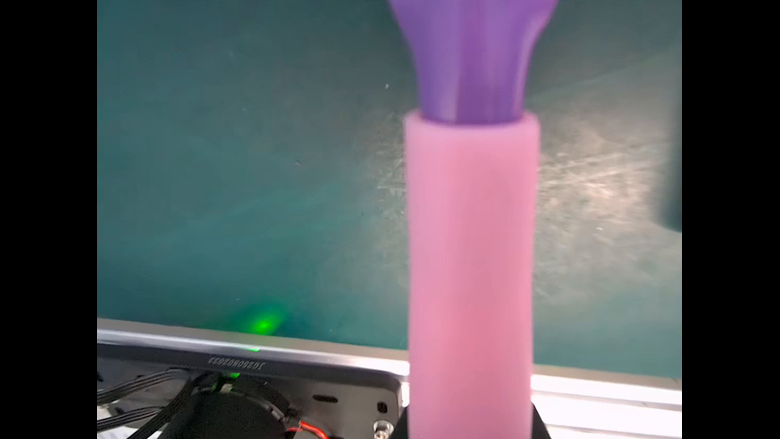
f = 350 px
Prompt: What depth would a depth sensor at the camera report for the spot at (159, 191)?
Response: approx. 19.8 centimeters

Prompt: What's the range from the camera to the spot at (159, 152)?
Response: approx. 18.6 centimeters

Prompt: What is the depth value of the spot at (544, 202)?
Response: approx. 14.5 centimeters

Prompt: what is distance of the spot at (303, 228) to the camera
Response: approx. 18.9 centimeters

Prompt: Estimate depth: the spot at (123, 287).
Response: approx. 24.6 centimeters

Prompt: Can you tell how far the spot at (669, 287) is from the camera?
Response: approx. 15.0 centimeters

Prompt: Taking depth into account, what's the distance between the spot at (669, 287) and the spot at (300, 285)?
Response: approx. 19.3 centimeters

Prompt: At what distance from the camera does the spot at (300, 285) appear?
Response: approx. 21.1 centimeters

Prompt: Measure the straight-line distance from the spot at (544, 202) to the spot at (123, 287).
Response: approx. 24.3 centimeters

